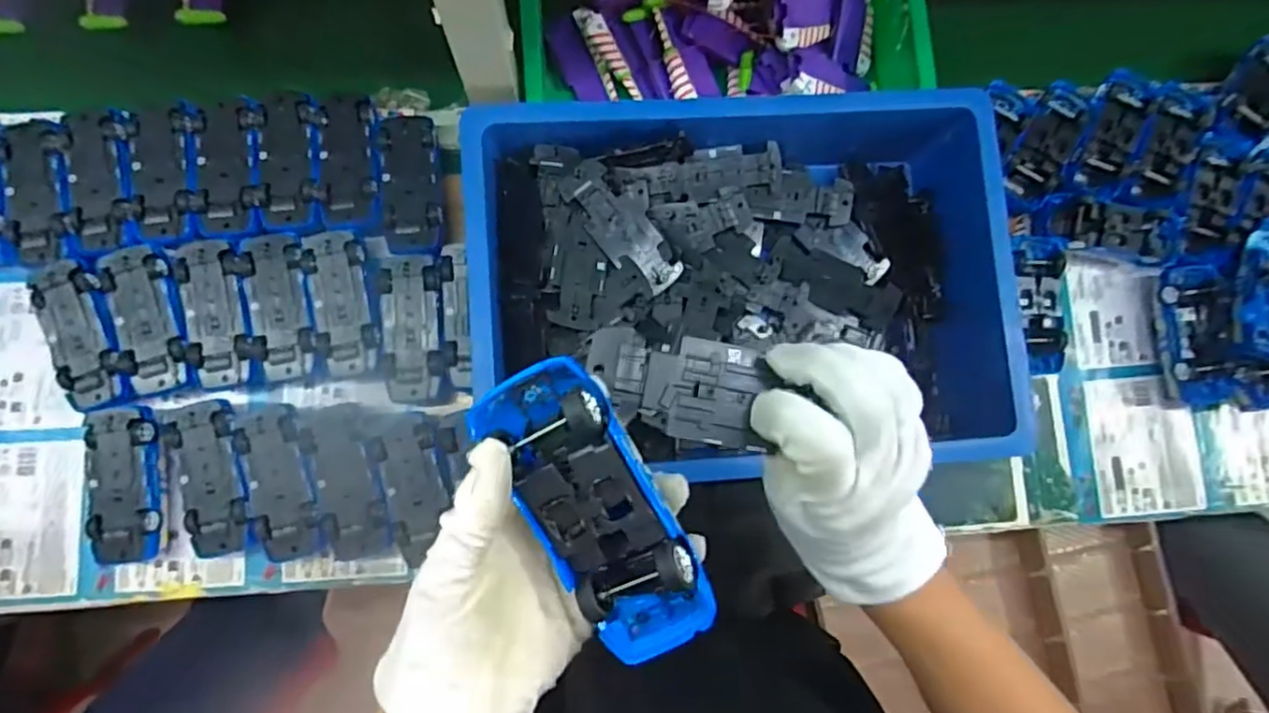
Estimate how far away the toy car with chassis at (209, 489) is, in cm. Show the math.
Opposite edges: (193, 403), (225, 554)
Actual size ≈ 13.3 cm
Apparent size = √((225 - 193)² + (554 - 403)²) = 154 px
Focal length ≈ 660 px
Distance = focal length × actual size / apparent size = 660 × 13.3 / 154 = 57.0 cm
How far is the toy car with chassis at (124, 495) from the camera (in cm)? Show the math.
Opposite edges: (123, 407), (125, 563)
Actual size ≈ 13.3 cm
Apparent size = √((125 - 123)² + (563 - 407)²) = 156 px
Distance = focal length × actual size / apparent size = 660 × 13.3 / 156 = 56.3 cm
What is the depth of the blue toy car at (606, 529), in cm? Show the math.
Opposite edges: (513, 375), (682, 645)
Actual size ≈ 13.3 cm
Apparent size = √((682 - 513)² + (645 - 375)²) = 319 px
Distance = focal length × actual size / apparent size = 660 × 13.3 / 319 = 27.5 cm
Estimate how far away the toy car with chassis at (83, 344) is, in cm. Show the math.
Opposite edges: (51, 264), (96, 409)
Actual size ≈ 13.2 cm
Apparent size = √((96 - 51)² + (409 - 264)²) = 152 px
Distance = focal length × actual size / apparent size = 660 × 13.2 / 152 = 57.3 cm
